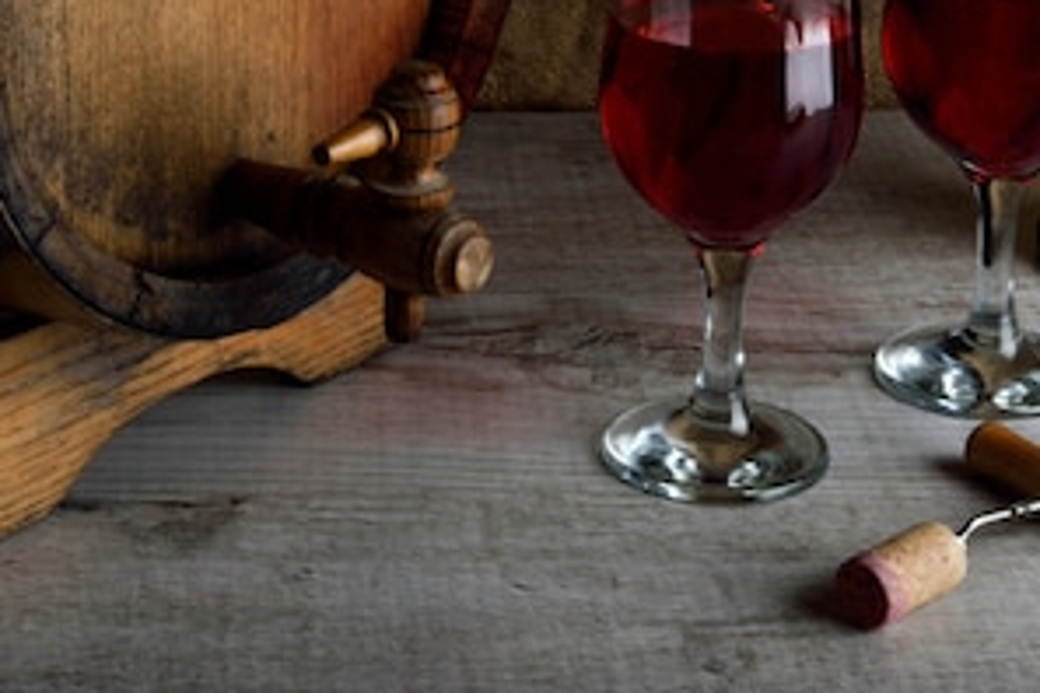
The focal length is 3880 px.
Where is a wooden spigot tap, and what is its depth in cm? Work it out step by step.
Position in the image: (379, 197)
Endpoints: (236, 162), (491, 260)
Span in the image = √((491 − 236)² + (260 − 162)²) = 273 px
True span ≈ 7.7 cm
Depth = focal length × true span / span in the image = 3880 × 7.7 / 273 = 109.4 cm
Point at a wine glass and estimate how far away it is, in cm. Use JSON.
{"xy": [726, 148], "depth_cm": 107.6}
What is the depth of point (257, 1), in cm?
113.2
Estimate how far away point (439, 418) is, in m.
1.170
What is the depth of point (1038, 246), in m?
1.290
